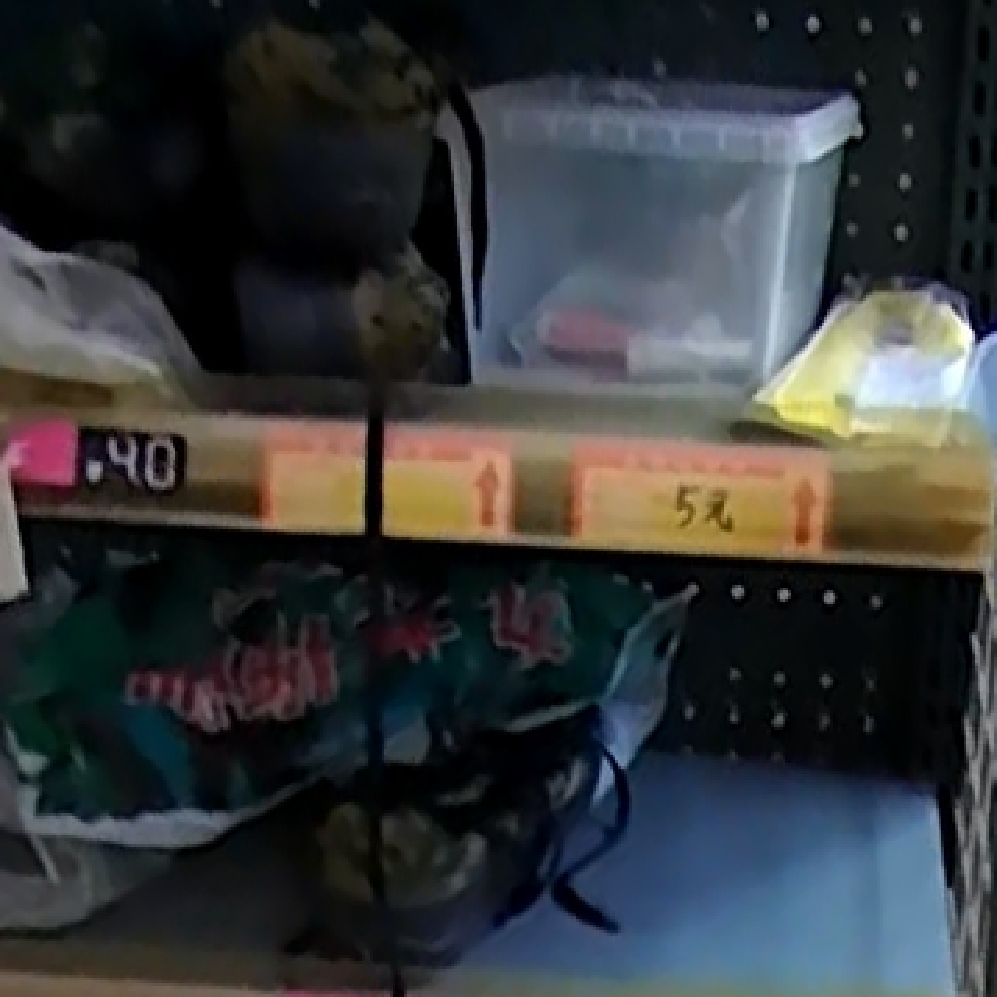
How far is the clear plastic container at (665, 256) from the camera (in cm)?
85.5
